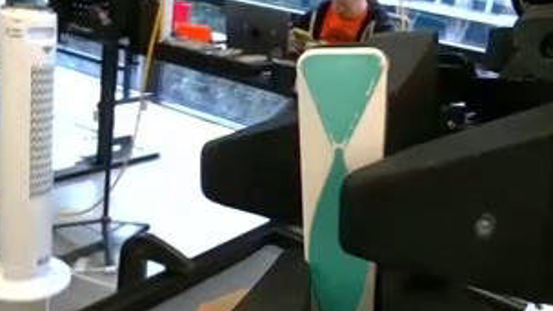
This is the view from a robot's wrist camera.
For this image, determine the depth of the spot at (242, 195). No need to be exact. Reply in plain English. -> Looking through the camera, the spot at (242, 195) is about 5 in away.
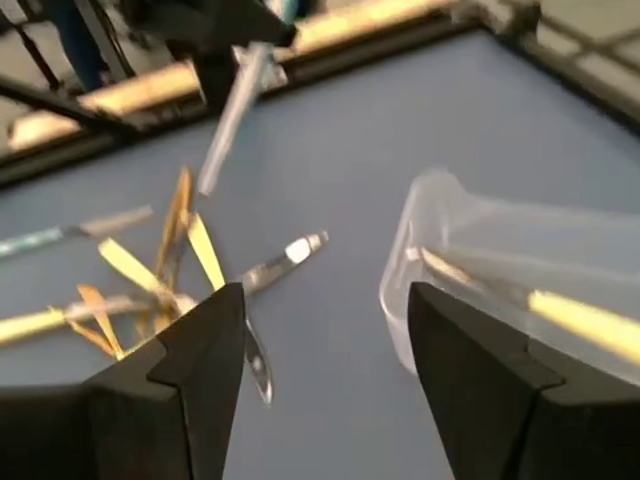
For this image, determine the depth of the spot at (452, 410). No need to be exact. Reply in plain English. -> Looking through the camera, the spot at (452, 410) is about 3 in away.
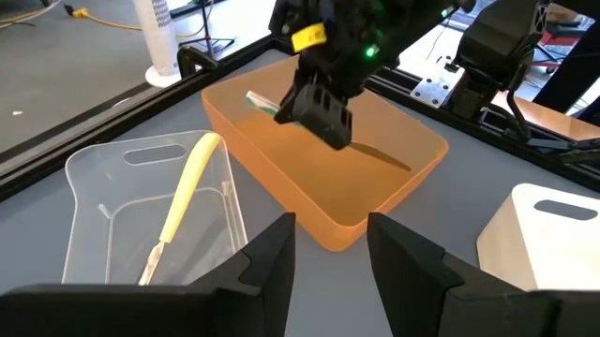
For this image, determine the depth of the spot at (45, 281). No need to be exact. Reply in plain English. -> Looking through the camera, the spot at (45, 281) is about 11 in away.
